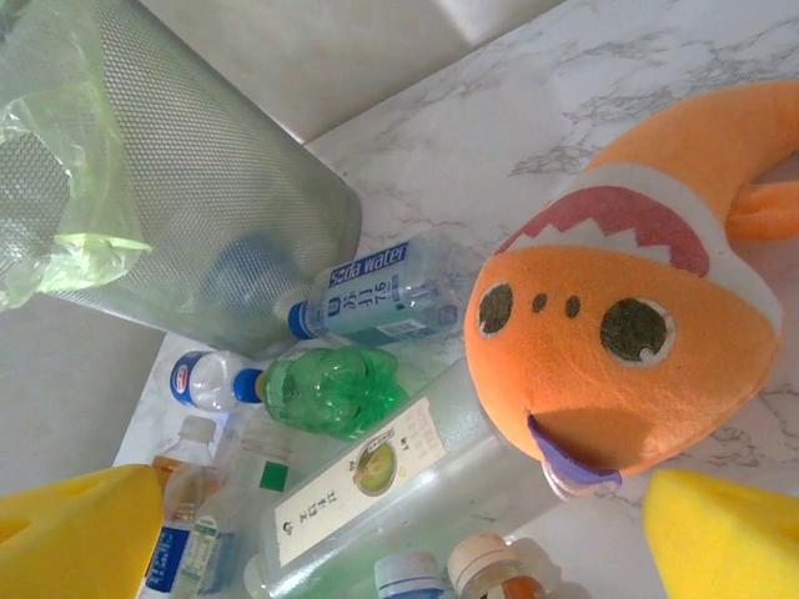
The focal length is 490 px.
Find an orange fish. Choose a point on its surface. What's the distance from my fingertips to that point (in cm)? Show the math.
Where the fingertips would meet: at (402, 493), depth ≈ 9.3 cm
Orange fish: at (612, 312), depth ≈ 16.9 cm
Ahead = object depth - fingertip depth = 16.9 - 9.3 = 7.6 cm
Right of the fingertips ≈ 7.3 cm
Down from the fingertips ≈ -3.3 cm
Total distance = sqrt(ahead^2 + right^2 + down^2) = sqrt(7.6^2 + 7.3^2 + (-3.3)^2) = 11.0 cm
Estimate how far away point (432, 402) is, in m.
0.24
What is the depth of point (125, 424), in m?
0.71
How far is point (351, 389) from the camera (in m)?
0.30
